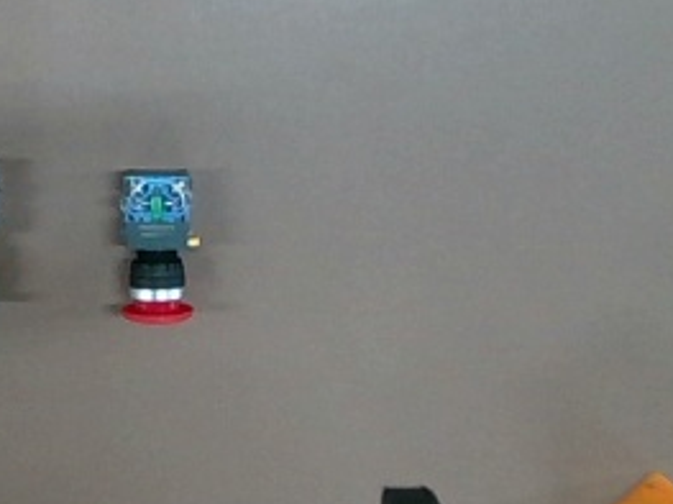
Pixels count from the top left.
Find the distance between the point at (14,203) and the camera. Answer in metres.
0.511 m

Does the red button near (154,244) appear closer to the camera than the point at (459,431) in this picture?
Yes

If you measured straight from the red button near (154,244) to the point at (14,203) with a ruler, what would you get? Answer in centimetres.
8.3 cm

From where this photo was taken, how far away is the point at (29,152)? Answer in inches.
20.0 in

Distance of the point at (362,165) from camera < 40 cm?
No

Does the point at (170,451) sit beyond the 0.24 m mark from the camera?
Yes

